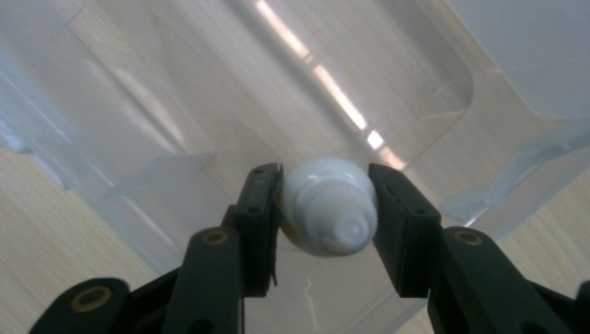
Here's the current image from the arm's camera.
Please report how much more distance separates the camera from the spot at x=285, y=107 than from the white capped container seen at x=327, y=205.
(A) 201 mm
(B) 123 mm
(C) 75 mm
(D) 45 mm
B
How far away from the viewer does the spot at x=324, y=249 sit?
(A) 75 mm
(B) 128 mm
A
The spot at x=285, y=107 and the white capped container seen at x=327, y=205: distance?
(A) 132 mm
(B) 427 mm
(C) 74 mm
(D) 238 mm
A
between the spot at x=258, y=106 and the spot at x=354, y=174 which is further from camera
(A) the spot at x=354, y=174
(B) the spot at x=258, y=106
B
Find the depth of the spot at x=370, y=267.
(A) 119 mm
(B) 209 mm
B
